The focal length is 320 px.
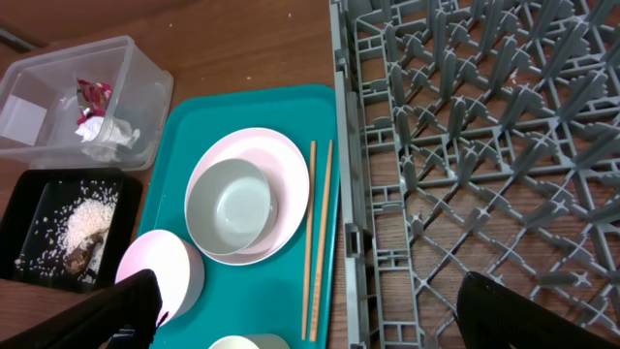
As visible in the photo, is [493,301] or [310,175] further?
[310,175]

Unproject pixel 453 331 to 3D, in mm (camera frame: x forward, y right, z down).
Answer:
(302, 142, 153)

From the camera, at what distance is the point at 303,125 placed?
440 millimetres

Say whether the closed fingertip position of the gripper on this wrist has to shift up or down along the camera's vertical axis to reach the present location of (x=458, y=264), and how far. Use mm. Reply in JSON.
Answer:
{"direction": "down", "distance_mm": 54}

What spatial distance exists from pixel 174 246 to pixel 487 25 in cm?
45.7

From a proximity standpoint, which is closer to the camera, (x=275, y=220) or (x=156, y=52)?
(x=275, y=220)

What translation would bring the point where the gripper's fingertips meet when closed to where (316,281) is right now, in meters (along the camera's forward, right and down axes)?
(0.266, 0.010, 0.090)

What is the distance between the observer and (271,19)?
20.98 inches

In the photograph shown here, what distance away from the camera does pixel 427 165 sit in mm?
351

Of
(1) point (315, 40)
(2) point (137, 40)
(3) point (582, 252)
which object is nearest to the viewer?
(3) point (582, 252)

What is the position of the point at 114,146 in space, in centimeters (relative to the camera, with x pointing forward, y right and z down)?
(45.7, -28.2, -3.8)

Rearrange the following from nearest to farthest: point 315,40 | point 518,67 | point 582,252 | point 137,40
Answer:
1. point 582,252
2. point 518,67
3. point 315,40
4. point 137,40

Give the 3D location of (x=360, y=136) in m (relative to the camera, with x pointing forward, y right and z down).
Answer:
(0.362, 0.061, -0.042)

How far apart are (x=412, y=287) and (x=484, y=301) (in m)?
0.256

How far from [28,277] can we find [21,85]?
0.356 m

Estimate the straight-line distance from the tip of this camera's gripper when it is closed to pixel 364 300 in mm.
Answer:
202

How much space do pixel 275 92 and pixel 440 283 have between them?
32.6 cm

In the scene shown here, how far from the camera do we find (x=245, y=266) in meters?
0.403

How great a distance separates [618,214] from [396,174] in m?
0.196

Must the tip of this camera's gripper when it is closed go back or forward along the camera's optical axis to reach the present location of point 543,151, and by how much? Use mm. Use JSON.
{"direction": "forward", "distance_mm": 160}

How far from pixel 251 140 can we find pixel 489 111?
301mm

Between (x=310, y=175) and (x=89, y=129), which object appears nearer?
(x=310, y=175)

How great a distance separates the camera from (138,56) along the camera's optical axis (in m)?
0.482

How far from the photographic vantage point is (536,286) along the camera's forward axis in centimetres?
28.2

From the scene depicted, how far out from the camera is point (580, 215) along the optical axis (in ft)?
0.942

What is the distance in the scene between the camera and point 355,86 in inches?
15.87

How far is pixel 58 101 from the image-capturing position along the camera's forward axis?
64.9cm
